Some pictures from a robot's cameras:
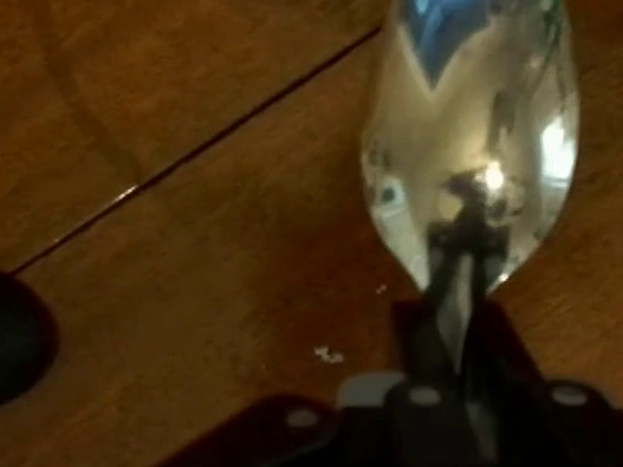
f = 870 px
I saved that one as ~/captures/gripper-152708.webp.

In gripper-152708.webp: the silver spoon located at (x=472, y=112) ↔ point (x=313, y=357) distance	181 mm
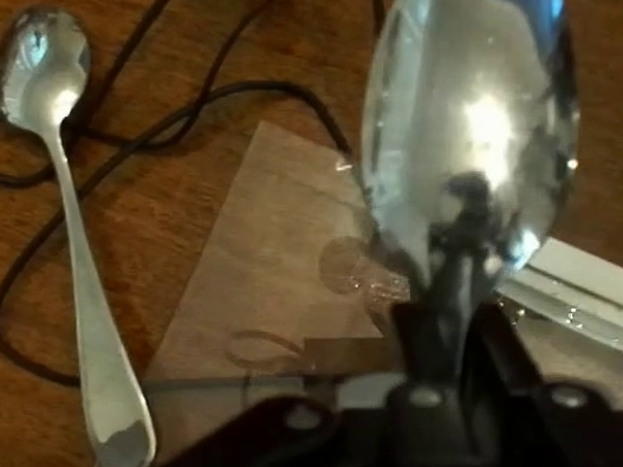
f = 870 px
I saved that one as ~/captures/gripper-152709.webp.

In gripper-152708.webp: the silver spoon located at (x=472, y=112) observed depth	157 mm
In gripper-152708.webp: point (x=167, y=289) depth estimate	322 mm
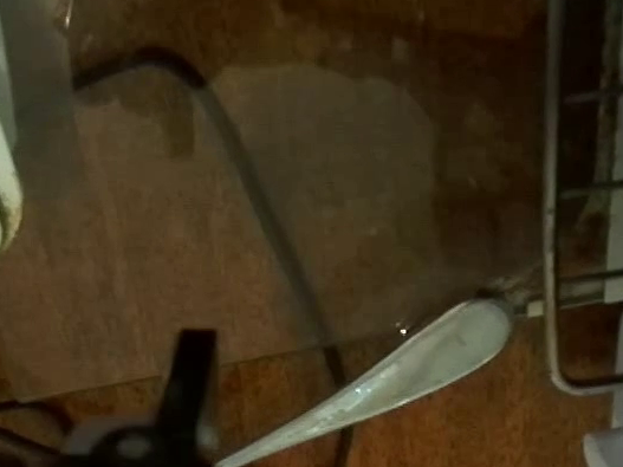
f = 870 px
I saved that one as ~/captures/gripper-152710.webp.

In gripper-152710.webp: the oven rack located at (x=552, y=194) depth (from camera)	245 mm
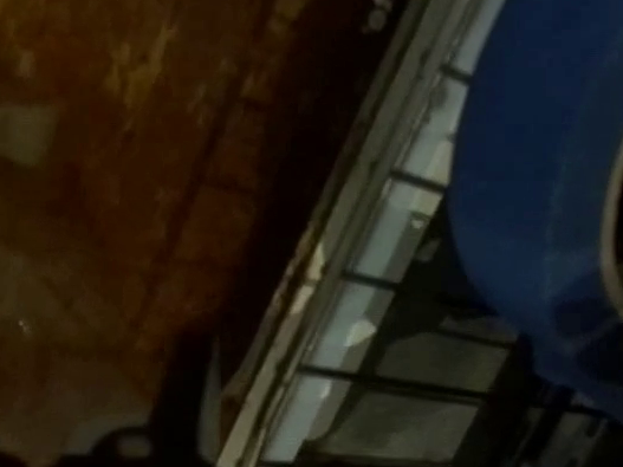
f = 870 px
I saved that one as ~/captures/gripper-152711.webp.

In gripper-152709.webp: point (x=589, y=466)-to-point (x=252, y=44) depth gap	254 mm
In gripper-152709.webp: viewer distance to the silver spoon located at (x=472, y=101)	151 mm
